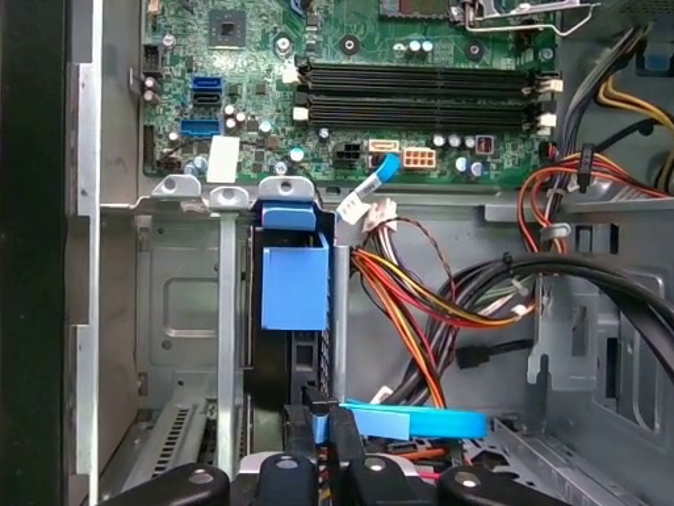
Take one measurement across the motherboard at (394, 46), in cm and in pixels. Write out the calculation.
Actual size ≈ 24.3 cm
Edges: (145, 44), (554, 48)
Size in pixels = √((554 − 145)² + (48 − 44)²) = 409 px
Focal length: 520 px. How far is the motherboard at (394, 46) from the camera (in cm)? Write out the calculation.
Depth = focal length × actual size ÷ size in pixels = 520 × 24.3 ÷ 409 = 30.9 cm
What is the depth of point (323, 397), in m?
0.17
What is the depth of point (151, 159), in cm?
30.0
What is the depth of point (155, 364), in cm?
31.8
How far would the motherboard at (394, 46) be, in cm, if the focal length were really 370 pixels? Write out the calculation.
Depth = focal length × actual size ÷ size in pixels = 370 × 24.3 ÷ 409 = 22.0 cm
